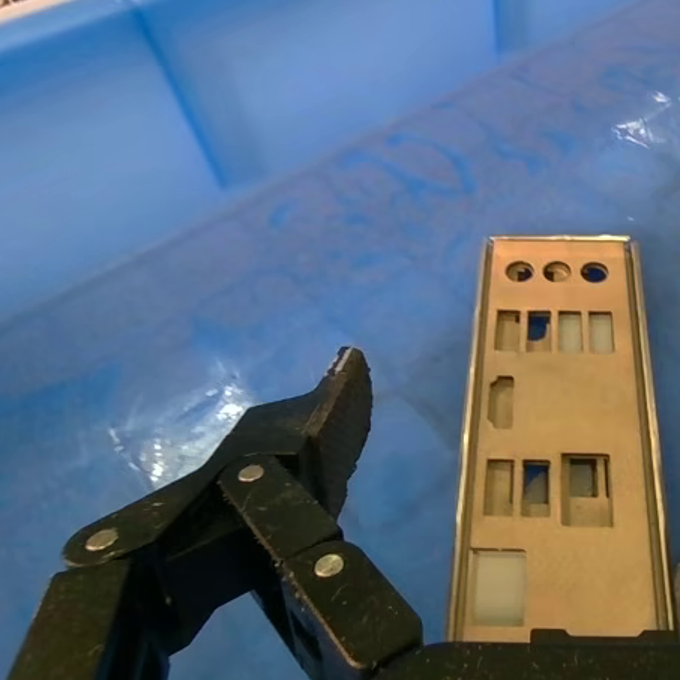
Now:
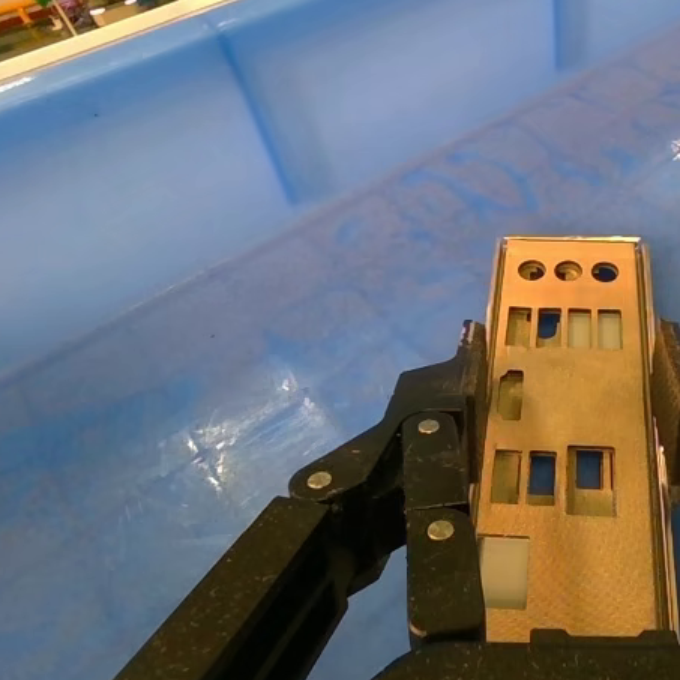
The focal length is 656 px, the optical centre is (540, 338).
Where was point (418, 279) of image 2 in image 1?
[352, 263]
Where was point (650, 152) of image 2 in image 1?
[591, 134]
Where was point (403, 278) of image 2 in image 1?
[336, 262]
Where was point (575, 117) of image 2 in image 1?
[516, 99]
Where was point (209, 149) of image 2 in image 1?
[130, 129]
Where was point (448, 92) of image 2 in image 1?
[384, 72]
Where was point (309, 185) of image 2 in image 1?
[241, 167]
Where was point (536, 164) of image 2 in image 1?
[475, 146]
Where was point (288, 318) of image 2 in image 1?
[218, 304]
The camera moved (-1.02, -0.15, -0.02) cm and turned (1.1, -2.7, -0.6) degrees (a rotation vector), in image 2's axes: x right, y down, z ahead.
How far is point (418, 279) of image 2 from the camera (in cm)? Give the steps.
Same point in image 1: (352, 263)
Lens distortion: small
Corrected for the turn = (352, 263) rotated by (-1.1, 2.7, 0.6) degrees = (386, 275)
Shift in x = 386 - 418 = -32 px
Pixels from centre = 386 - 540 = -154 px
Depth = (focal length * move right - pixels from centre * move ahead) / shift = (656 * (-1.02) - (-154) * (-0.02)) / (-32) = (-669.12 - 3.08) / (-32) = -672.2 / (-32) = 21.0 cm
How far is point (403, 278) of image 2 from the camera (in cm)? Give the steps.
Same point in image 1: (336, 262)
Lens distortion: small
Corrected for the turn = (336, 262) rotated by (-1.1, 2.7, 0.6) degrees = (371, 274)
Shift in x = 371 - 403 = -32 px
Pixels from centre = 371 - 540 = -169 px
Depth = (focal length * move right - pixels from centre * move ahead) / shift = (656 * (-1.02) - (-169) * (-0.02)) / (-32) = (-669.12 - 3.38) / (-32) = -672.5 / (-32) = 21.0 cm
